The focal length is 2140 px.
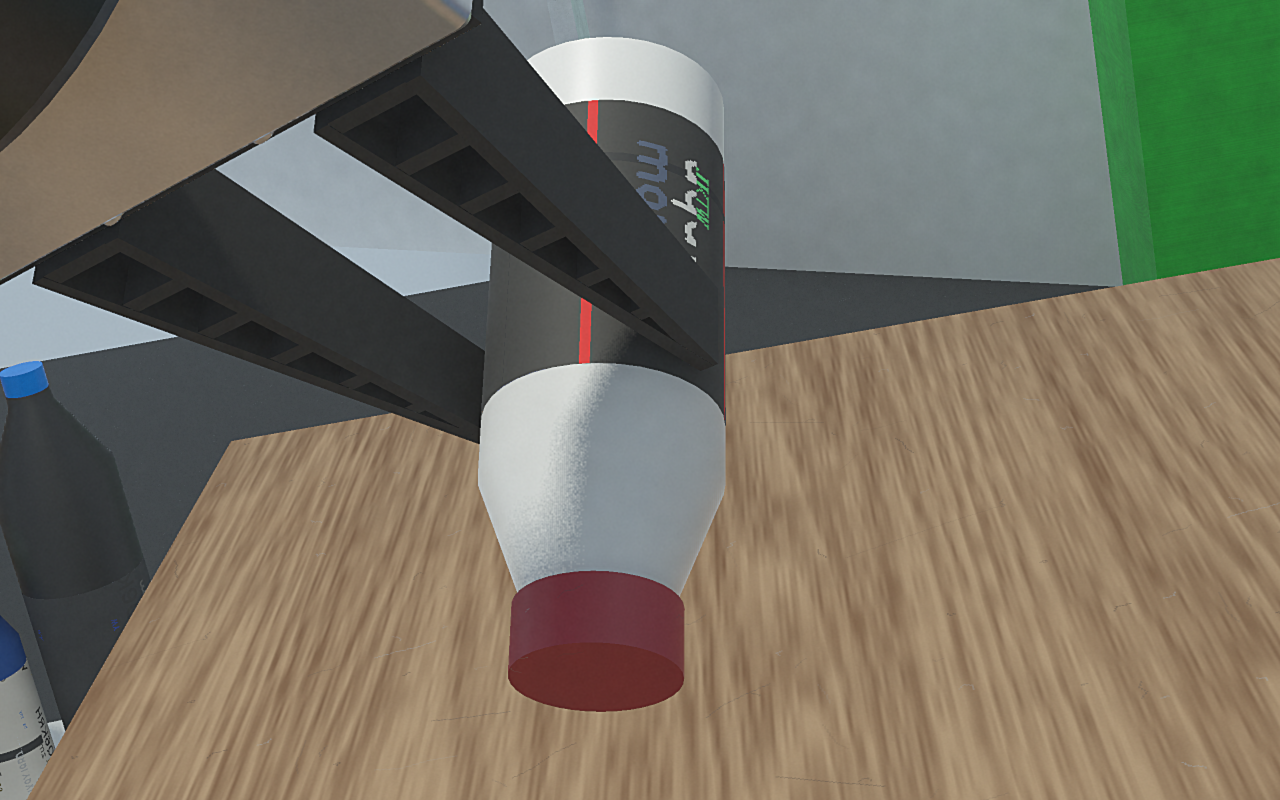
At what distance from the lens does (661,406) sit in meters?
0.369

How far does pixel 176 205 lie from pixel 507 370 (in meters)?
0.065

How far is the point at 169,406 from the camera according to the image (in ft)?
13.776

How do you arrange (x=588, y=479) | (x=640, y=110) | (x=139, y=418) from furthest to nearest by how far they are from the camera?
(x=139, y=418), (x=640, y=110), (x=588, y=479)

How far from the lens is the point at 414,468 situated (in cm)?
106.2

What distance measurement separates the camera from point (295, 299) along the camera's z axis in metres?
0.367

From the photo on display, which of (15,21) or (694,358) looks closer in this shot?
(15,21)

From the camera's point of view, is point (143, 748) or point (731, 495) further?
point (731, 495)

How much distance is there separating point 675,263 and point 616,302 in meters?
0.017

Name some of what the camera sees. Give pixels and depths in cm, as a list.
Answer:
- bottle [608,407]: 36.6 cm

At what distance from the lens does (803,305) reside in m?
4.029

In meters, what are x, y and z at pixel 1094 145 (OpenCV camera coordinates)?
(0.785, -0.440, 3.705)

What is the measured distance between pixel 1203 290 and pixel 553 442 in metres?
0.784

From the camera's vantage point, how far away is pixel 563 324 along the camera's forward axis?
0.375m

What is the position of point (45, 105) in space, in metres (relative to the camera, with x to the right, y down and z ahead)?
(-0.078, -0.039, 0.281)

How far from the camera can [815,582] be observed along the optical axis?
848mm

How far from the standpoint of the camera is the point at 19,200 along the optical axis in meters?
0.324

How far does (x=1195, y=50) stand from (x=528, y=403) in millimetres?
2720
